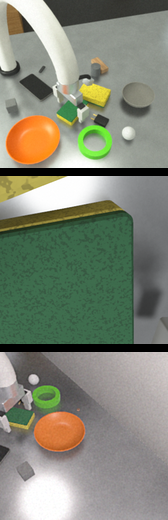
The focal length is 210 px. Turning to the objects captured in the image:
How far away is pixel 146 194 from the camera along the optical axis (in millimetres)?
93

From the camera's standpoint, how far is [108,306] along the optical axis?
0.084 metres

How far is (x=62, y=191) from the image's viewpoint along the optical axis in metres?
0.087

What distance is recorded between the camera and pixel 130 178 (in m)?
0.089

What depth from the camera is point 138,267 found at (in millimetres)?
108

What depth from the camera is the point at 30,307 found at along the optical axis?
0.080 m

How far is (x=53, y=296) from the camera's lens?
3.10 inches

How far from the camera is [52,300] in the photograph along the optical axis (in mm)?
79

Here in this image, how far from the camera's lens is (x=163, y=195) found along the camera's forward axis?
0.308 feet
